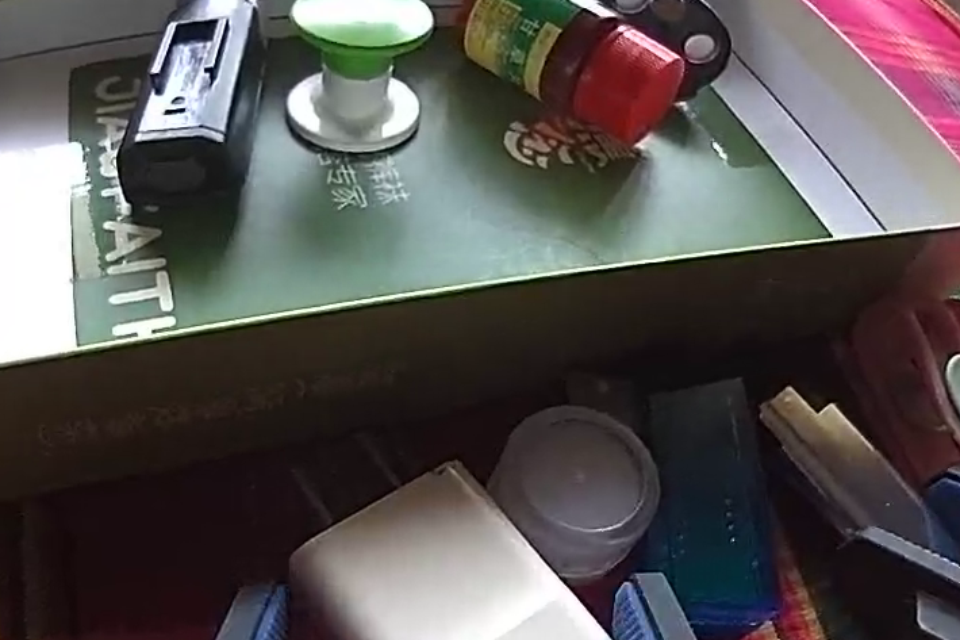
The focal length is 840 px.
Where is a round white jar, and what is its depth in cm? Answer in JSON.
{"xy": [578, 489], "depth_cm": 13.4}
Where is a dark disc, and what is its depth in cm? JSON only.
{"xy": [665, 16], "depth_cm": 21.9}
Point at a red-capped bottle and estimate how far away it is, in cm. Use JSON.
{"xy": [567, 49], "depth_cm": 19.7}
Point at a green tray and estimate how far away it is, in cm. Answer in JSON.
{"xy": [314, 394], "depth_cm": 13.5}
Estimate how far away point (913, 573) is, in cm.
12.8
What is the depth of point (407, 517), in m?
0.124
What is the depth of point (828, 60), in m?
0.222
